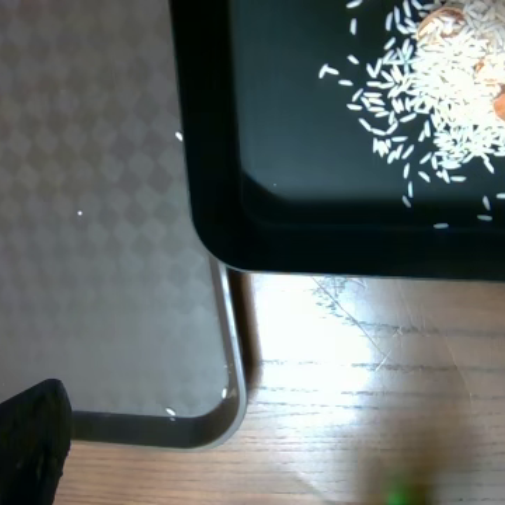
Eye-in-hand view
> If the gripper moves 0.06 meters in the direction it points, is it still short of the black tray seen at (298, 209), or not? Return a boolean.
True
